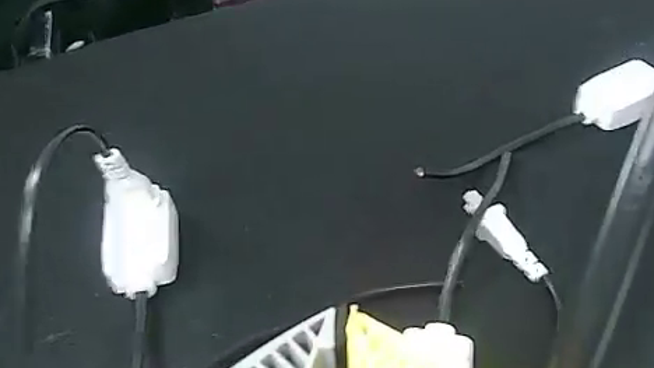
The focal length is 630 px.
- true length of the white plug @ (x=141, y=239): 2.3 inches
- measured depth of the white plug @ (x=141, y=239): 11.7 inches
